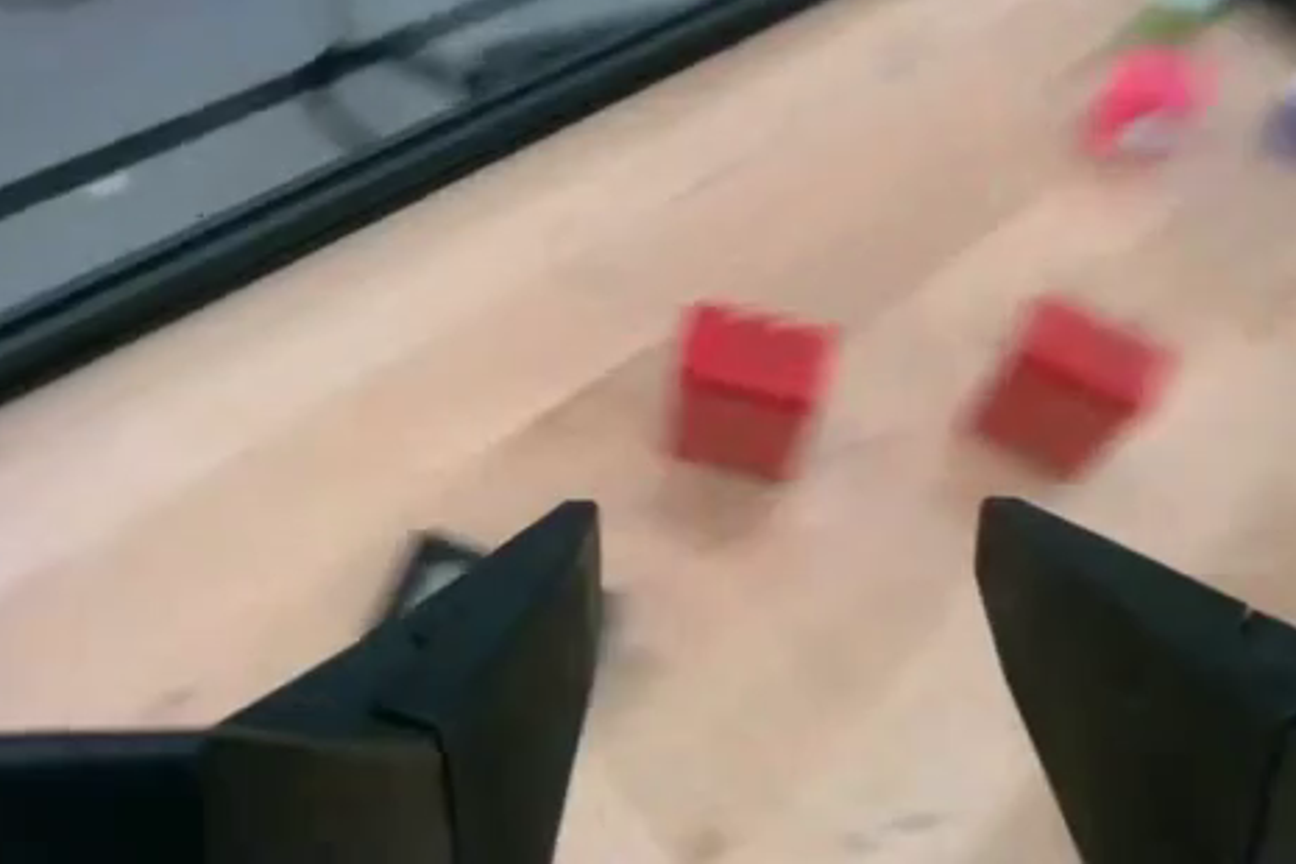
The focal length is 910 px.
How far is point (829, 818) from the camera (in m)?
0.25
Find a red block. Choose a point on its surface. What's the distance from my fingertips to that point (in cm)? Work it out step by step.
Where the fingertips would meet: at (785, 529), depth ~ 11.0 cm
Red block: at (753, 380), depth ~ 26.5 cm
Ahead = object depth - fingertip depth = 26.5 - 11.0 = 15.5 cm
Right of the fingertips ~ 0.5 cm
Down from the fingertips ~ -1.6 cm
Distance = sqrt(ahead**2 + right**2 + down**2) = sqrt(15.5**2 + 0.5**2 + (-1.6)**2) = 15.6 cm
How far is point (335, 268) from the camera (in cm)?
33.9
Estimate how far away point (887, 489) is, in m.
0.31
